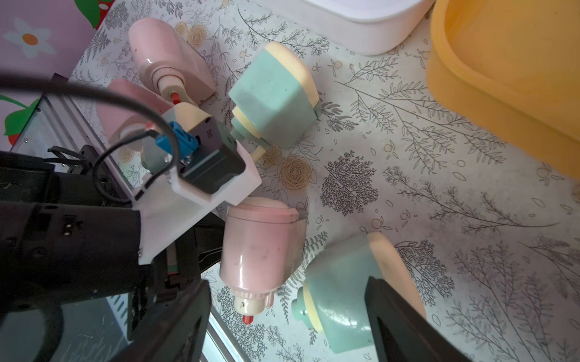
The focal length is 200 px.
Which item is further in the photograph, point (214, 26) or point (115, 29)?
point (115, 29)

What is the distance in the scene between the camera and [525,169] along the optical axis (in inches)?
6.73

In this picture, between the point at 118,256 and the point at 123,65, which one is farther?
the point at 123,65

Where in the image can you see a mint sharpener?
(273, 96)

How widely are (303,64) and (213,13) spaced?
24.3cm

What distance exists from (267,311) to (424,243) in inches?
6.85

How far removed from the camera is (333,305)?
13.3 centimetres

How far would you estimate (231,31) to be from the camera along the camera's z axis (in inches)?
11.59

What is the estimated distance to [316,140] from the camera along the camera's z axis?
0.232 m

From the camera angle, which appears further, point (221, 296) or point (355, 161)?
point (221, 296)

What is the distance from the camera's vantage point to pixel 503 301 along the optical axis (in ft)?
0.542

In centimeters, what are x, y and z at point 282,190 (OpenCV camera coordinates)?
(-0.4, 1.4, 23.8)

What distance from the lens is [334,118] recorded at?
0.229 metres

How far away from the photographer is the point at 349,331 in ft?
0.425

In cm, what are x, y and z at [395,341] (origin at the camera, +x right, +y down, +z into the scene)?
(3.8, 5.3, 7.0)

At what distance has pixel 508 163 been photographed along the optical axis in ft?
0.575

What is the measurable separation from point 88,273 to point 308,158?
196 mm

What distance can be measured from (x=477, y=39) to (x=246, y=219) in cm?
26.2
